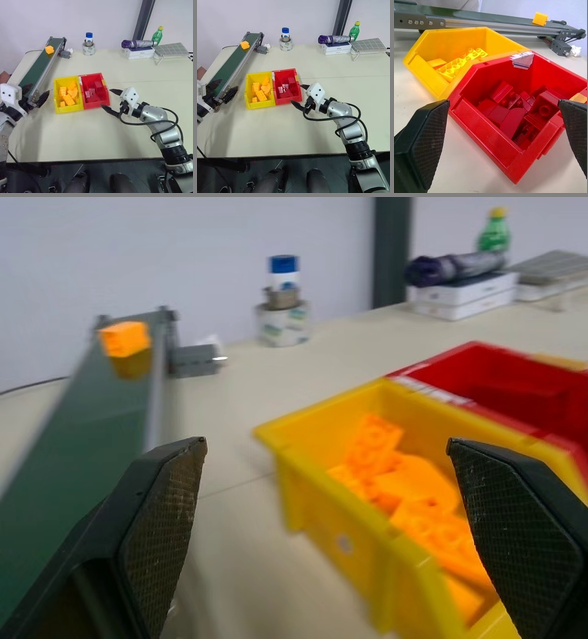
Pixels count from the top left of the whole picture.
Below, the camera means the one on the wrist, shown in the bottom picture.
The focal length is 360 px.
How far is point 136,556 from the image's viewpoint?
0.061m

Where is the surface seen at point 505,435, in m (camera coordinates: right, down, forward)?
(0.126, 0.009, 0.216)

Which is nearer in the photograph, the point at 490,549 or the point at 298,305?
the point at 490,549

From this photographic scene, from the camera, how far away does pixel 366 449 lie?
0.928 ft

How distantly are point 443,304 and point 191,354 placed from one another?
43.8 centimetres

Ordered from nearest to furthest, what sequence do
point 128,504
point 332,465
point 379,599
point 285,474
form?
1. point 128,504
2. point 379,599
3. point 285,474
4. point 332,465

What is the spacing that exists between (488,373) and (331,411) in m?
0.170

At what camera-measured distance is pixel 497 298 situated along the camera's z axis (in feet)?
2.187

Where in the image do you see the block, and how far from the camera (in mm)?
(125, 345), 426 mm

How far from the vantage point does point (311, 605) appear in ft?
0.693

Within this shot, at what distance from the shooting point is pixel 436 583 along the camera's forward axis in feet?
0.465

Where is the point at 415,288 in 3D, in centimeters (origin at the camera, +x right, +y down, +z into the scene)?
(21.7, -23.7, 64.6)

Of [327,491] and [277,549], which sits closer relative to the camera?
[327,491]

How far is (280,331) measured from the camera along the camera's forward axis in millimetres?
588

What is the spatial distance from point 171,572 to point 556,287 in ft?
2.634

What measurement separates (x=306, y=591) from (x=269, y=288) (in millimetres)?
483

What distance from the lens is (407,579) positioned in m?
0.151

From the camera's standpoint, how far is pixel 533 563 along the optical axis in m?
0.066
